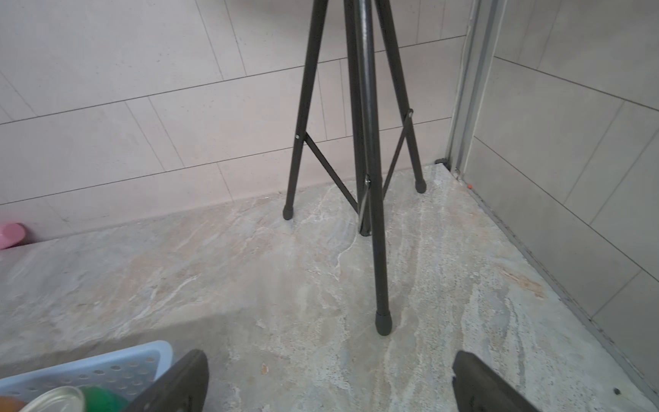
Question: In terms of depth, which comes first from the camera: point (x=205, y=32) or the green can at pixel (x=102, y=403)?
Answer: The green can at pixel (x=102, y=403)

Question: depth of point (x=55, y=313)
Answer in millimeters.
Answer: About 371 millimeters

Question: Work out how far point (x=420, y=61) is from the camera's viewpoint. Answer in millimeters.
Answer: About 428 millimeters

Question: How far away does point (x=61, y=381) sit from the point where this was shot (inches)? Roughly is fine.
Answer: About 8 inches

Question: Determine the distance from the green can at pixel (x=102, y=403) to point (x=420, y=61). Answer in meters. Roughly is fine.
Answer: About 0.53 meters

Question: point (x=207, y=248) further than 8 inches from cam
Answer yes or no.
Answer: Yes

